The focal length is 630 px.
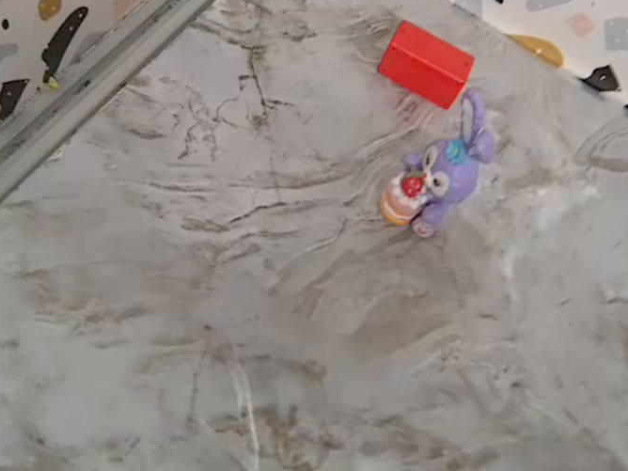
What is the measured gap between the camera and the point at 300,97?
16.72 inches

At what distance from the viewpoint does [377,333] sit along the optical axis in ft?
1.171

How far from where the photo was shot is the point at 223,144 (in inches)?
15.27

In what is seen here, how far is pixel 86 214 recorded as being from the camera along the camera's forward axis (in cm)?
34.1

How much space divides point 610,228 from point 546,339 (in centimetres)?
10.7

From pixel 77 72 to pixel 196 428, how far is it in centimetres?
22.0

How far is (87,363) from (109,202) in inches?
3.40

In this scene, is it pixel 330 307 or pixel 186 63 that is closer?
pixel 330 307

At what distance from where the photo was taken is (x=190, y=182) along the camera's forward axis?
368mm

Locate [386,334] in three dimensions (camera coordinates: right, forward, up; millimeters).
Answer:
(39, 358, -51)

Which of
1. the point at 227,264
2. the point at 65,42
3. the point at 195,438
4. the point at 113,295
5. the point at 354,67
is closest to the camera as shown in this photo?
the point at 195,438

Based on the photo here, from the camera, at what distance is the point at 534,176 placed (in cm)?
44.9

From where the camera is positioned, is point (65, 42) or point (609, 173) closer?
point (65, 42)

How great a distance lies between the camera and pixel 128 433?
0.296 meters

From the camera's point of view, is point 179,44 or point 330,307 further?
point 179,44

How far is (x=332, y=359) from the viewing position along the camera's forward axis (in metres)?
0.342

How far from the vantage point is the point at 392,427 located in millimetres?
334

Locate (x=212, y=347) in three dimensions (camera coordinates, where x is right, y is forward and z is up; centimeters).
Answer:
(-5.3, 32.7, -5.3)

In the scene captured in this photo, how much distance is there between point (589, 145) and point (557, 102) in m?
0.041

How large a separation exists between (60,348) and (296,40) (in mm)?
257

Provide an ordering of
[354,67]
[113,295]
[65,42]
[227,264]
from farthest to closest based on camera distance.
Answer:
[354,67] > [65,42] > [227,264] > [113,295]

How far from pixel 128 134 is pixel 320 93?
13.4cm

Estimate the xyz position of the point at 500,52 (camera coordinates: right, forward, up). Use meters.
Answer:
(0.148, 0.509, 0.138)
